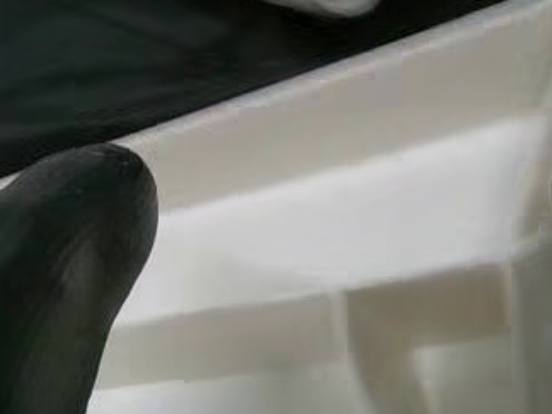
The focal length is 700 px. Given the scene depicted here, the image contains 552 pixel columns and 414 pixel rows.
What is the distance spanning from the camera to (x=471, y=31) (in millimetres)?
129

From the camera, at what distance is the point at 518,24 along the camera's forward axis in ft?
0.41

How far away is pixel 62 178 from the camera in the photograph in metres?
0.08

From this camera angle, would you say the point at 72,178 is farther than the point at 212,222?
No

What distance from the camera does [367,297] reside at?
121 millimetres

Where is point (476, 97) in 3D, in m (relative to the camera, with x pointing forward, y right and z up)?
(0.136, 0.040, 0.022)

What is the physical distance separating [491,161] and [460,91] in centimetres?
1.6

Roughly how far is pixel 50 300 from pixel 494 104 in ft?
0.32

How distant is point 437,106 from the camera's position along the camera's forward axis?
0.14 metres

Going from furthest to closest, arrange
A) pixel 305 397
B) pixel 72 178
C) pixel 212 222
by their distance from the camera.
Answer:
1. pixel 212 222
2. pixel 305 397
3. pixel 72 178

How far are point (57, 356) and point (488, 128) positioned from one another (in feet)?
0.31

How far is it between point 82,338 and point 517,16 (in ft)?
0.31

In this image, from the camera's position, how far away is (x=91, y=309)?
0.08m

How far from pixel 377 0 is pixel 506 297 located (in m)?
0.09

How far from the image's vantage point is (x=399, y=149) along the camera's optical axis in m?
0.15

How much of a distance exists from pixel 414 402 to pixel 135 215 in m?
0.06

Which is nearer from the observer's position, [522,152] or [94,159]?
[94,159]

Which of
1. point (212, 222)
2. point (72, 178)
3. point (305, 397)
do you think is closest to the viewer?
point (72, 178)

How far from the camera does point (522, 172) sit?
0.13 meters

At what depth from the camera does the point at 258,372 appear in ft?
0.43

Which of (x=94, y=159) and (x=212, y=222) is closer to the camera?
(x=94, y=159)

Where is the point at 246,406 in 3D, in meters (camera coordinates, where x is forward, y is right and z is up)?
(0.129, -0.005, -0.035)

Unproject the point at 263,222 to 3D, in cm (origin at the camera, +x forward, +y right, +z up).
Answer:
(15.4, -0.3, -0.3)
